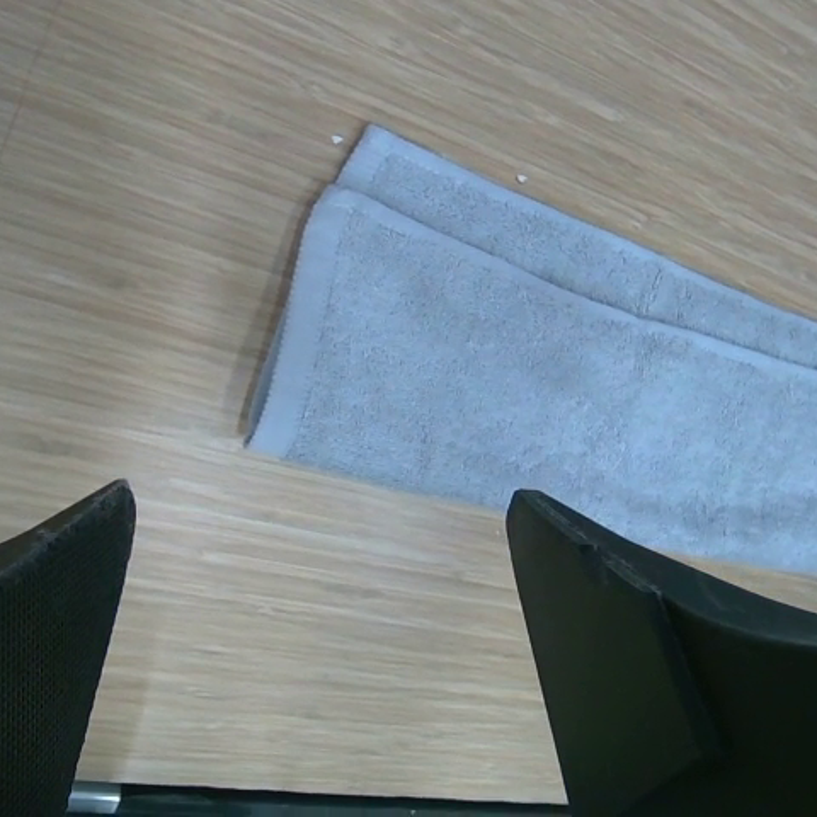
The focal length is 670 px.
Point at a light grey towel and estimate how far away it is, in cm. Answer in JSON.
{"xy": [565, 251], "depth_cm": 29.4}
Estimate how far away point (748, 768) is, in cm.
6.8
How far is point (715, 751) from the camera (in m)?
0.071
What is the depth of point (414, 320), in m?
0.284
